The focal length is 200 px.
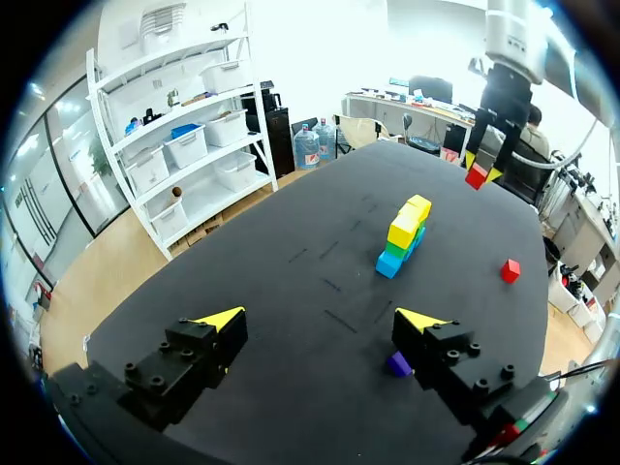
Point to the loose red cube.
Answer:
[510, 269]

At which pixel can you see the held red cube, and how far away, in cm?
(477, 175), 24.0 cm

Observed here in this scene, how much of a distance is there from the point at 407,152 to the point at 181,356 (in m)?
0.772

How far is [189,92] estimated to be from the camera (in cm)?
109.9

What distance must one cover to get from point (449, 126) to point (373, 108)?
127.6 centimetres

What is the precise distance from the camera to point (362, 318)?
9.99 inches

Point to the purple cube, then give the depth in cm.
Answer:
(399, 364), 17.8 cm

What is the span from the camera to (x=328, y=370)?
206 millimetres

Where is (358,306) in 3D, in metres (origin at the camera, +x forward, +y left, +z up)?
(0.267, -0.055, -0.096)

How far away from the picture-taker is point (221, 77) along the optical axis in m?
0.910

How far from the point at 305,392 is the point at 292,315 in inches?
4.28

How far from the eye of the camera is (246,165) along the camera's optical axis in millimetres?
1488

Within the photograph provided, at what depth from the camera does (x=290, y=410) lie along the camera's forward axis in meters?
0.170

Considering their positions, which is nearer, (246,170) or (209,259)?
(209,259)

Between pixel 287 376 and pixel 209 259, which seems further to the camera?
pixel 209 259

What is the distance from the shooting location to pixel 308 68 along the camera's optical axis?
68.43 inches

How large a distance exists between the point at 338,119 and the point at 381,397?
1.778 m

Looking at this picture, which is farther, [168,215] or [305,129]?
[305,129]

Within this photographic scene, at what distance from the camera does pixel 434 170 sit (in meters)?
0.542

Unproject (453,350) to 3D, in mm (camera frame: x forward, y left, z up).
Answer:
(55, -50, -42)
